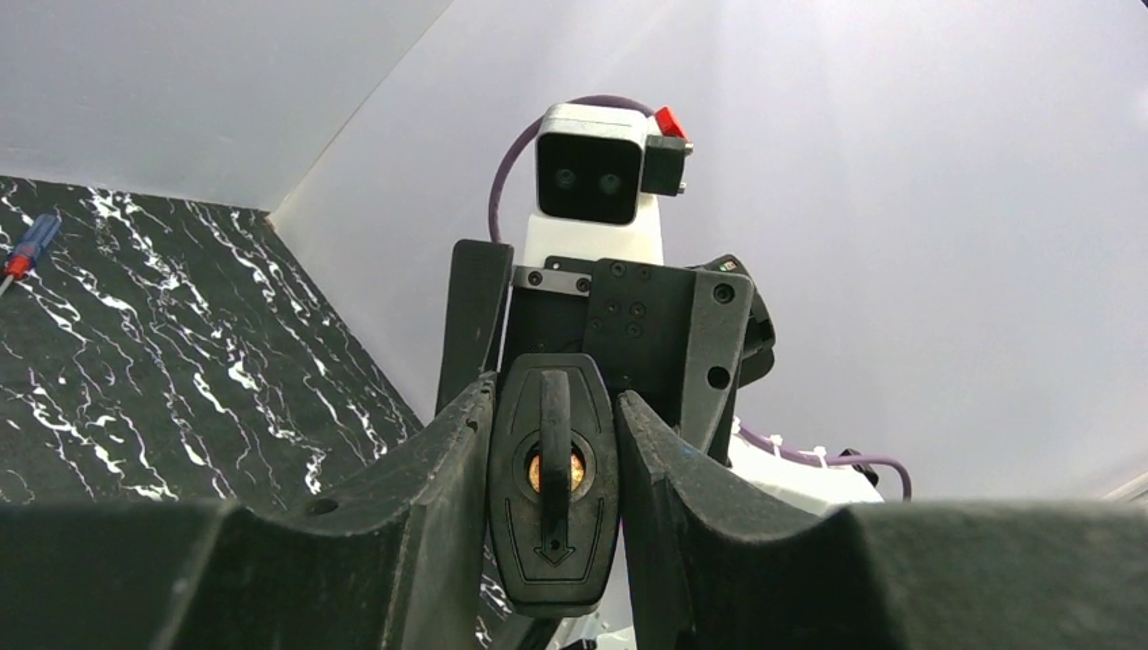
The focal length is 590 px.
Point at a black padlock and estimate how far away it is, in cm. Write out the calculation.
Position in the image: (553, 480)
Edges: (553, 355), (553, 616)
Apparent span = 616 - 355 = 261 px
True span ≈ 5.5 cm
Distance = focal length × true span / apparent span = 590 × 5.5 / 261 = 12.4 cm
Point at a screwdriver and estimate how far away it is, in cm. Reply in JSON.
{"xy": [30, 247], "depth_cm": 55.0}
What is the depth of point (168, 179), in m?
0.754
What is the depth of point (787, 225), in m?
0.739
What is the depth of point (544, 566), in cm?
11.7
